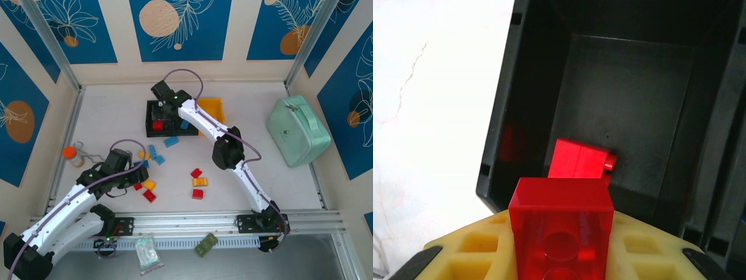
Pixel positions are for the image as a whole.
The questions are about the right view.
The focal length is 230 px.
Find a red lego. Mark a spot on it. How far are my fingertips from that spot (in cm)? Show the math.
Where the fingertips would meet: pixel (561, 222), depth ≈ 9.4 cm
Red lego: pixel (560, 210), depth ≈ 6.4 cm
Forward = object depth - fingertip depth = 6.4 - 9.4 = -3.0 cm
Right of the fingertips ≈ -0.1 cm
Down from the fingertips ≈ -1.4 cm
Distance = √(forward² + right² + down²) = √((-3.0)² + (-0.1)² + (-1.4)²) = 3.3 cm
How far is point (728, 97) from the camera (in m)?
0.10
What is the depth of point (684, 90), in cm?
16.8
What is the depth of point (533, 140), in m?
0.18
